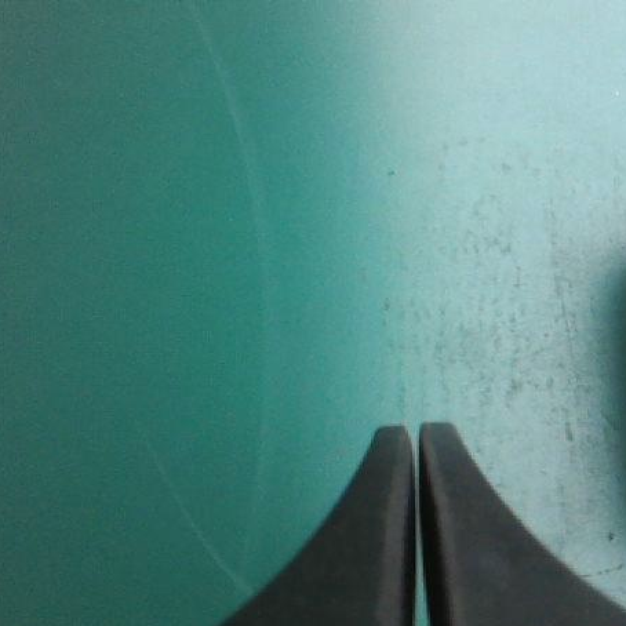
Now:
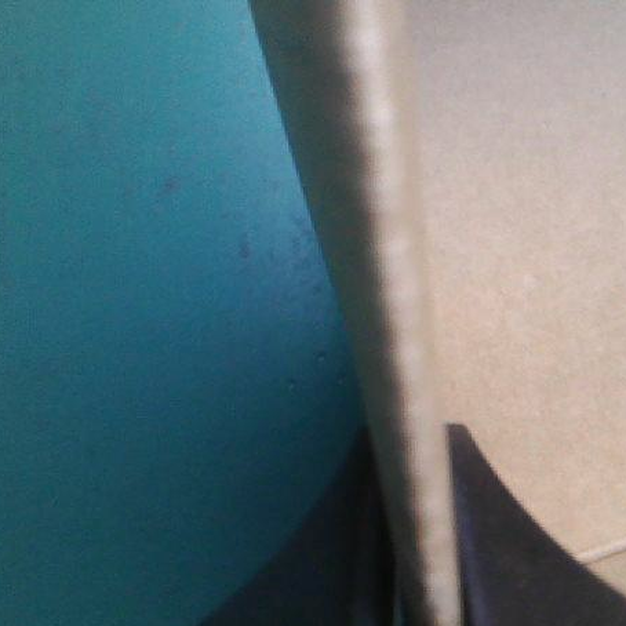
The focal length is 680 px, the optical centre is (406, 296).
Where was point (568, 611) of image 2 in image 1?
on the gripper
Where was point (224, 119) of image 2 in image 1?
[569, 342]
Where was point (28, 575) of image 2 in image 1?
out of view
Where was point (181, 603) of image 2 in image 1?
out of view
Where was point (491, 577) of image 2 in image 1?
on the gripper
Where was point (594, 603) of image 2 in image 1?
on the gripper
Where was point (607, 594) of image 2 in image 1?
on the gripper
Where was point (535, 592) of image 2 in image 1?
on the gripper
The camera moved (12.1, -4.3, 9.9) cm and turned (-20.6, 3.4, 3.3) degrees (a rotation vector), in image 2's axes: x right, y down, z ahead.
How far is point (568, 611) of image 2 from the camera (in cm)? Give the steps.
In image 1: it moves with the camera, so can't triangulate
Depth by eye ~ 6.5 cm
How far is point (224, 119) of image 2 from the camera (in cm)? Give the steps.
In image 1: (569, 342)
Lens distortion: small
Corrected for the turn = (569, 342) rotated by (20.6, -3.4, -3.3) degrees = (528, 84)
Shift in x = 528 - 224 = 304 px
Pixels from centre = 528 - 406 = 122 px
Depth = (focal length * move right - pixels from centre * move ahead) / shift = (680 * 12.1 - 122 * 9.9) / 304 = (8228 - 1207.8) / 304 = 7020.2 / 304 = 23.1 cm
